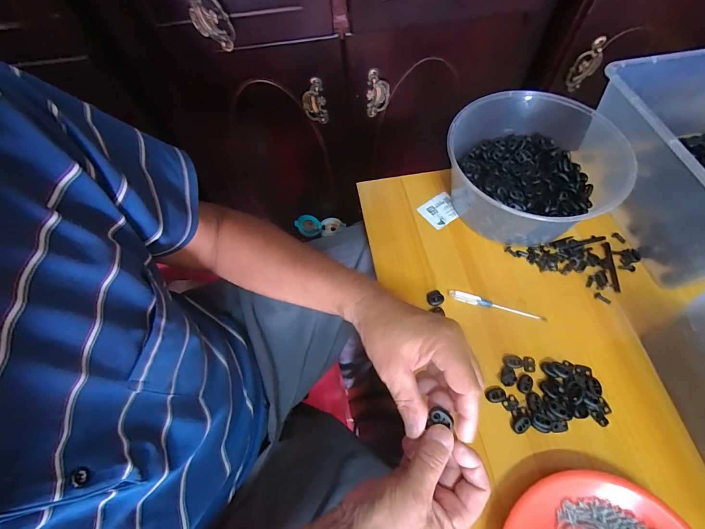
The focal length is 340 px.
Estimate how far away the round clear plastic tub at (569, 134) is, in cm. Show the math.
Endpoints: (450, 168), (637, 168)
True size: about 26.8 cm
Apparent size = 637 - 450 = 187 px
Depth = focal length * true size / apparent size = 340 * 26.8 / 187 = 48.7 cm
